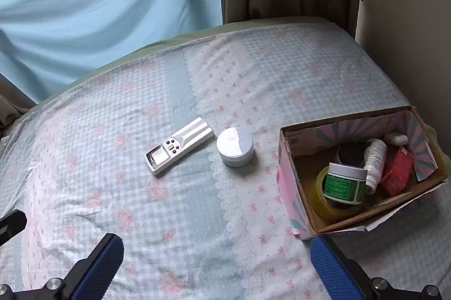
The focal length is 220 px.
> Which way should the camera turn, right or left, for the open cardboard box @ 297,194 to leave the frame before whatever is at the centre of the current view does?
Left
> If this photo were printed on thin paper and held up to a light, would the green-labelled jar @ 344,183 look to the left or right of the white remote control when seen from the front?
Right
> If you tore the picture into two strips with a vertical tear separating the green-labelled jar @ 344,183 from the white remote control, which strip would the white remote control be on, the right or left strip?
Left
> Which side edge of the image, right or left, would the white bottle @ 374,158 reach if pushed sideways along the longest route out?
Left
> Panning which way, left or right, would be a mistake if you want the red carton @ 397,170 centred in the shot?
Left
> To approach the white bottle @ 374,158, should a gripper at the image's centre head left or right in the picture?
Right
